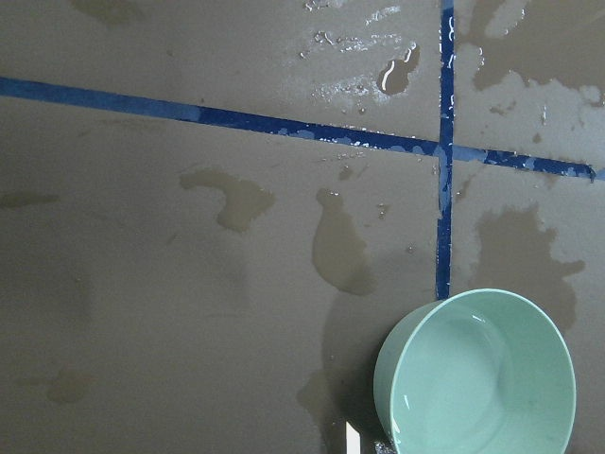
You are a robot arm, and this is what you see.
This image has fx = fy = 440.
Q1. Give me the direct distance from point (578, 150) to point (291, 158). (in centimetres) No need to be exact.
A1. around 22 cm

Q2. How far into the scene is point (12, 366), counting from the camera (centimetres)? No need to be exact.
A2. around 21 cm

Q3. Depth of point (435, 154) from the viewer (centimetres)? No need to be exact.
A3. around 29 cm

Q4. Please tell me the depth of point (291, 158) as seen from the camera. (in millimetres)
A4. around 260 mm

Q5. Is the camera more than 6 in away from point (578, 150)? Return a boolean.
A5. true

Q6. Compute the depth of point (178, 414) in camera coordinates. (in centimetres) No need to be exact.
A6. around 23 cm

